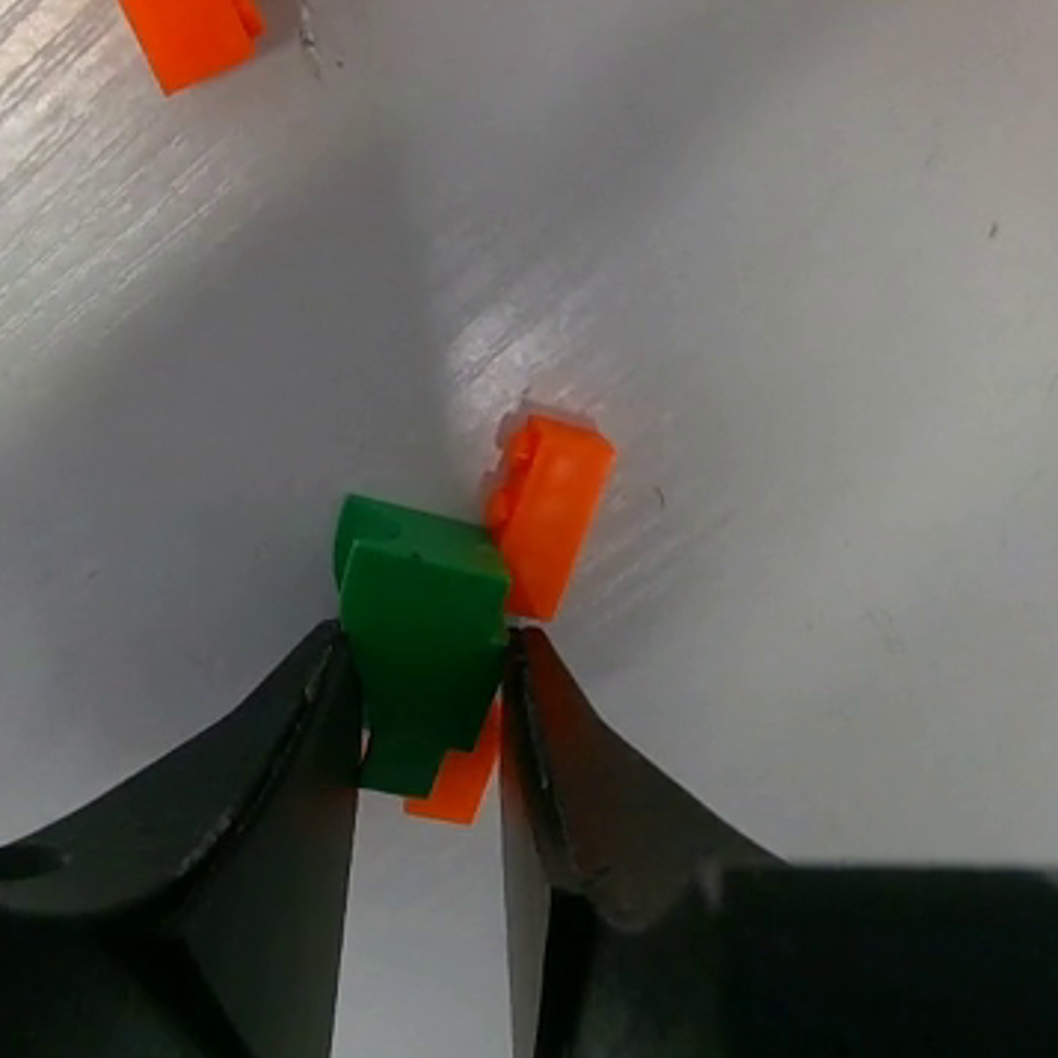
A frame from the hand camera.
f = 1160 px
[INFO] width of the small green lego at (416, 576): 2 centimeters.
